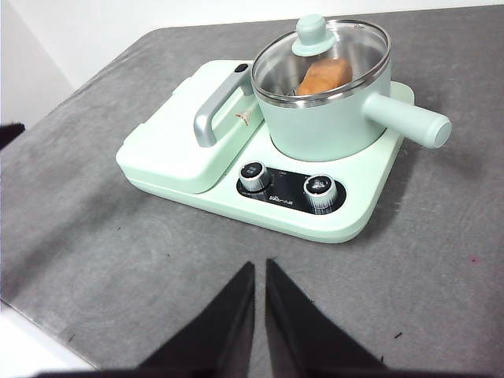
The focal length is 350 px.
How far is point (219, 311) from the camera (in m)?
0.09
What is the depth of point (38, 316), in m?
0.46
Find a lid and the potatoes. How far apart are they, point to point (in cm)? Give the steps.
Lid: pixel (323, 59), depth ≈ 39.8 cm
Potatoes: pixel (324, 77), depth ≈ 38.2 cm
Gap across the image ≈ 2.5 cm
Depth gap = 39.8 - 38.2 = 1.6 cm
Total distance = √(gap across the image² + depth gap²) = √(2.5² + 1.6²) = 3.0 cm
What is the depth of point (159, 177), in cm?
45.6
